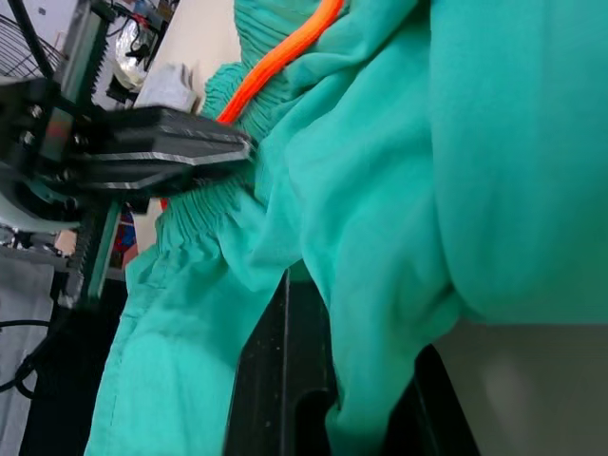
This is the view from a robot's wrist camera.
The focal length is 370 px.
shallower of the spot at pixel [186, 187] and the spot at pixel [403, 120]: the spot at pixel [403, 120]
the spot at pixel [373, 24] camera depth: 8.1 centimeters
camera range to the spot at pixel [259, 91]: 12.9 centimeters
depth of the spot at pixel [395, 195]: 6.3 centimeters
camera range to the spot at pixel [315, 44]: 10.4 centimeters
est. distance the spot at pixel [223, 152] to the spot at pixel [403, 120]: 7.3 centimeters
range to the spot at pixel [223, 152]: 12.3 centimeters
